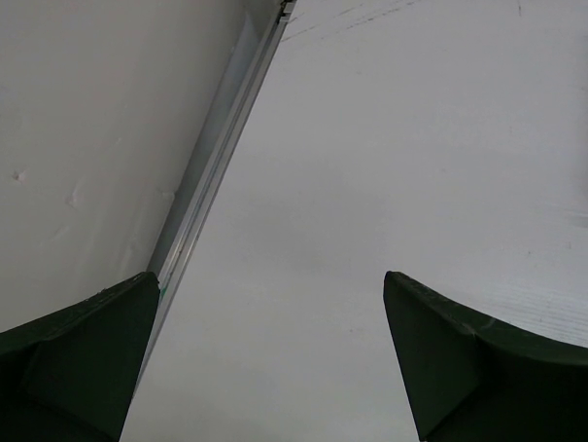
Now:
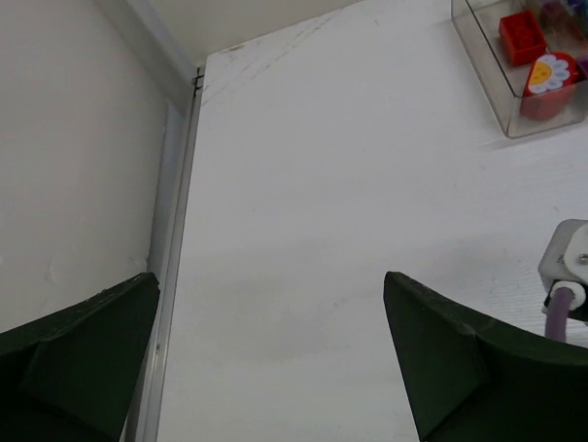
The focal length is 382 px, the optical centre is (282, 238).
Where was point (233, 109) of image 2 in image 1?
[315, 59]
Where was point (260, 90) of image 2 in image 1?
[353, 46]
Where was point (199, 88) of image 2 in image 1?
[286, 15]
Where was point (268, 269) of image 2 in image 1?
[294, 264]
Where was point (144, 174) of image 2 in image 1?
[197, 98]
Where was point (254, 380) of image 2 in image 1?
[244, 372]
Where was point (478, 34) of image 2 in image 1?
out of view
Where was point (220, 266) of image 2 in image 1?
[246, 239]
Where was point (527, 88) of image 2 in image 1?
out of view
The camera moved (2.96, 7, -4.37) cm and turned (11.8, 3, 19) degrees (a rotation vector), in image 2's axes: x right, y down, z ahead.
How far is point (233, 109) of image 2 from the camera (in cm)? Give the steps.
Match in image 1: (315, 59)
Lens distortion: small
With the camera's turn undone = (315, 59) rotated by (-11.8, -3, -19) degrees = (250, 149)
Disparity in y = 149 − 109 = 40 px
Pixels from centre = 149 − 238 = -89 px
Depth = (focal length × move down − pixels from centre × move ahead) / disparity = (382 × 7 − (-89) × (-4.37)) / 40 = (2674 − 388.93) / 40 = 2285.07 / 40 = 57.1 cm
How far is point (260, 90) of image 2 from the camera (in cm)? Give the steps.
Match in image 1: (353, 46)
Lens distortion: small
With the camera's turn undone = (353, 46) rotated by (-11.8, -3, -19) degrees = (280, 128)
Disparity in y = 128 − 90 = 38 px
Pixels from centre = 128 − 238 = -110 px
Depth = (focal length × move down − pixels from centre × move ahead) / disparity = (382 × 7 − (-110) × (-4.37)) / 38 = (2674 − 480.7) / 38 = 2193.3 / 38 = 57.7 cm
